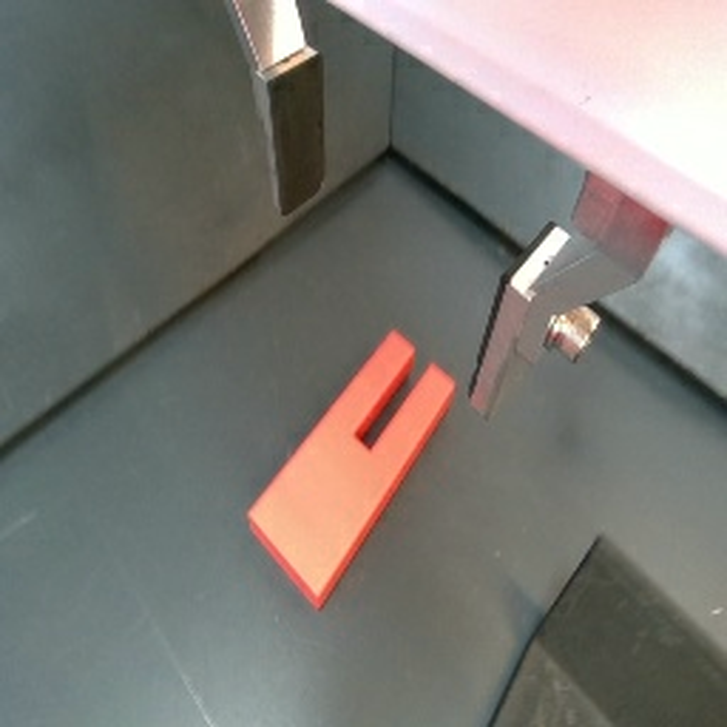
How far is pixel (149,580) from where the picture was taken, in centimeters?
About 18.3 centimeters.

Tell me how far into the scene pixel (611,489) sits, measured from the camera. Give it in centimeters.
Estimated at 21.5 centimeters.

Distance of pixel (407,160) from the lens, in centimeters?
31.6 centimeters or so.

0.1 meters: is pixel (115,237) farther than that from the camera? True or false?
True

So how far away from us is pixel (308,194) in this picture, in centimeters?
Roughly 17.3 centimeters.

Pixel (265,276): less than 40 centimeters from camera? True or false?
True

